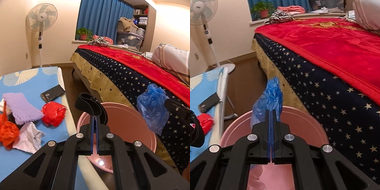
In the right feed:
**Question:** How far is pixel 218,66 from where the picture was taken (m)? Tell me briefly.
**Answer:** Maybe 1.317 meters.

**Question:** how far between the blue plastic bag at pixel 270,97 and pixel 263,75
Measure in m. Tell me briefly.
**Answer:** Approximately 1.104 meters.

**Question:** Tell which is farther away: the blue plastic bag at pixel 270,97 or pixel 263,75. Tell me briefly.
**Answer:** Looks like pixel 263,75.

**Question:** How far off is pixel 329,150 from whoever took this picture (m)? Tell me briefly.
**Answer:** I'd say 0.070 meters.

